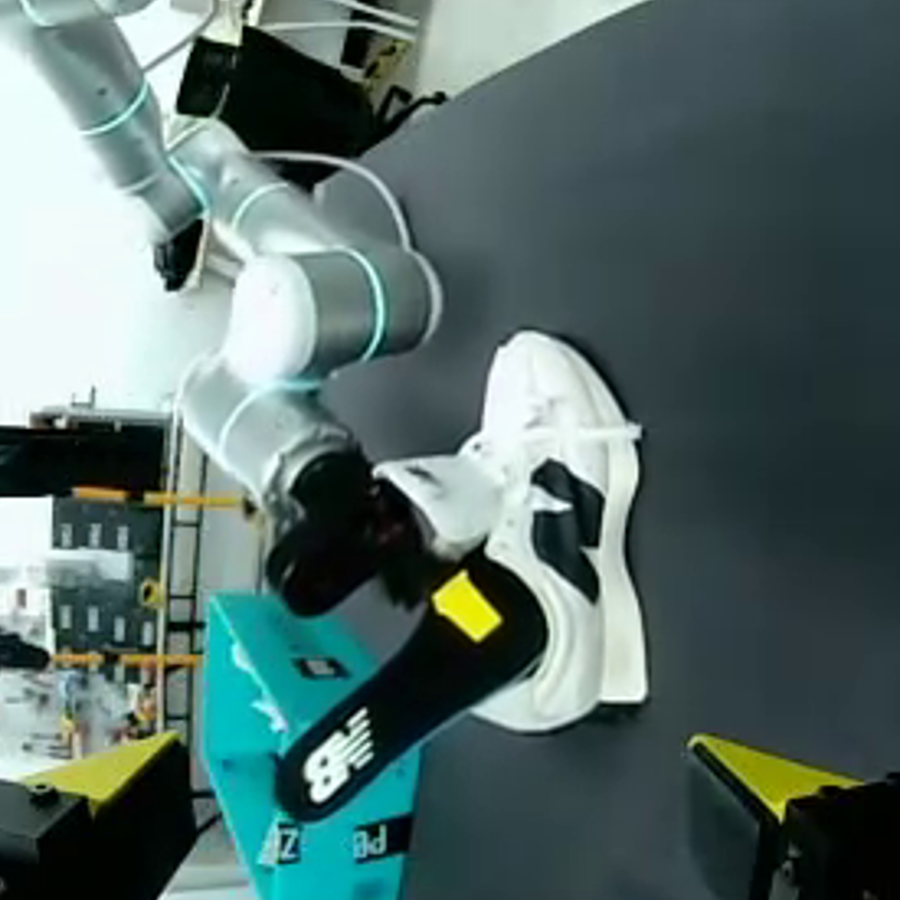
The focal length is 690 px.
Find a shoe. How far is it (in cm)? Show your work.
Position in the image: (558, 453)
Edge pixels: (548, 338), (559, 724)
Size in the image = √((559 − 548)² + (724 − 338)²) = 386 px
True size ≈ 27.7 cm
Distance = focal length × true size / size in the image = 690 × 27.7 / 386 = 49.5 cm
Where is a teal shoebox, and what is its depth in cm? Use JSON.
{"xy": [283, 669], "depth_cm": 74.7}
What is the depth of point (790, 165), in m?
0.354
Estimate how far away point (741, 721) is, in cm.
37.1
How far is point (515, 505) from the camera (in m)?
0.481
